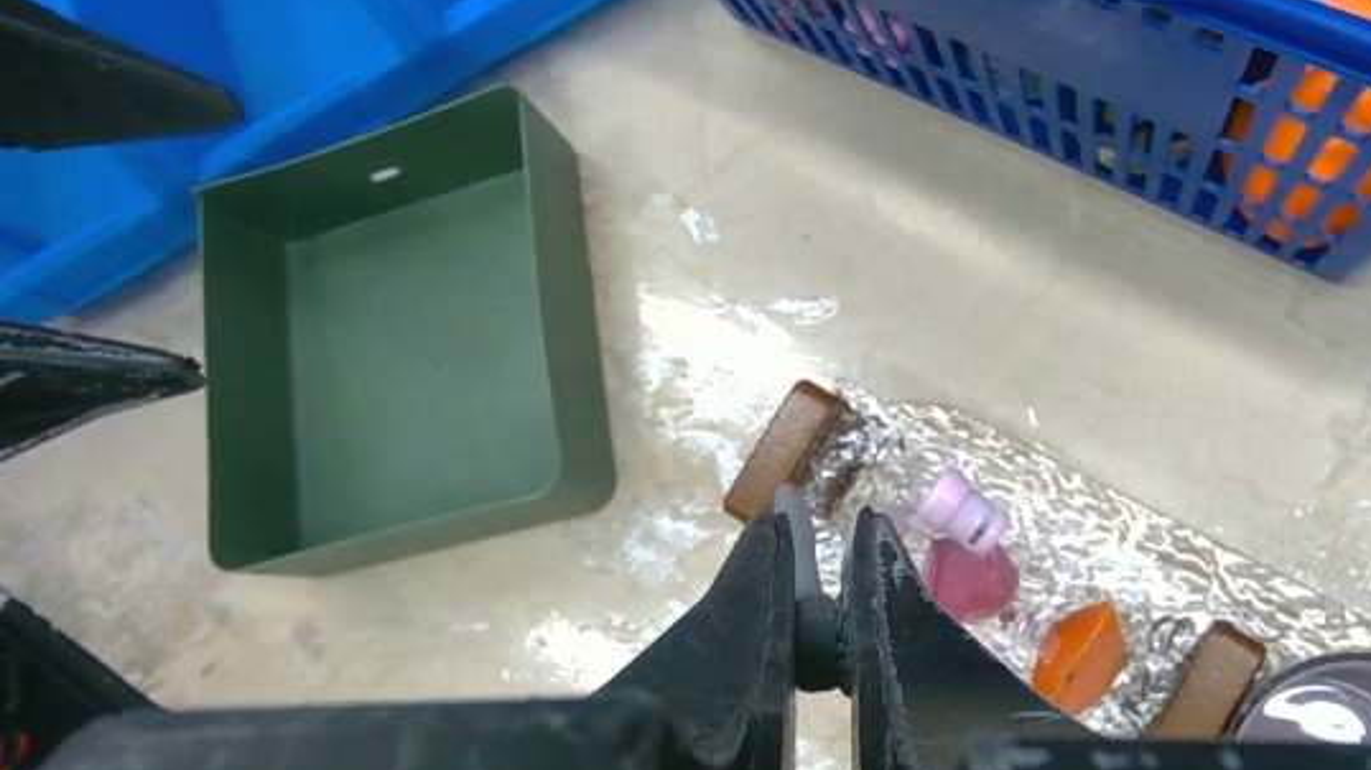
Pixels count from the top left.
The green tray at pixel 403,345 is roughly 0.192 metres across.
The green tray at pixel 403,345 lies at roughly 0.527 metres from the camera.
